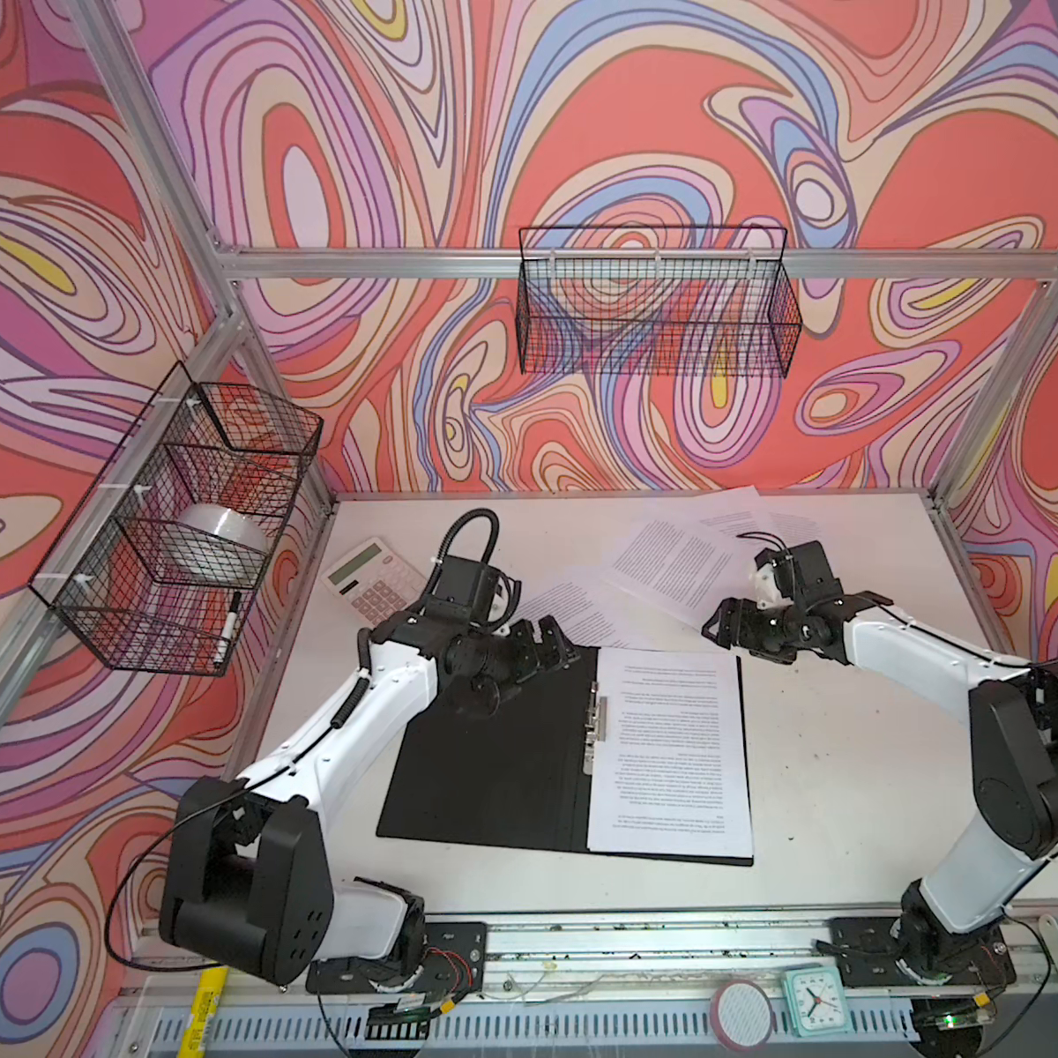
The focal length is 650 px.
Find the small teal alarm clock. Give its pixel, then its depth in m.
(818, 1002), 0.704 m
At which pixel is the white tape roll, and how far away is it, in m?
(240, 526), 0.751 m
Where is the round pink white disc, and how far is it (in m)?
(741, 1013), 0.680 m
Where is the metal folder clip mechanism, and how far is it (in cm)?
(598, 725), 92.1 cm
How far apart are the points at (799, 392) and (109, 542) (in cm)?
100.3
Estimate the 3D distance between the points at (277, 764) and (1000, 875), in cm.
59.3
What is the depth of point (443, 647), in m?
0.591
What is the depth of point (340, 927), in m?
0.537
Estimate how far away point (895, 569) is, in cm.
113.4
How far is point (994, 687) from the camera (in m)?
0.500
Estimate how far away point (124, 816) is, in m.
0.747
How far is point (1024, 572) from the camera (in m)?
1.042
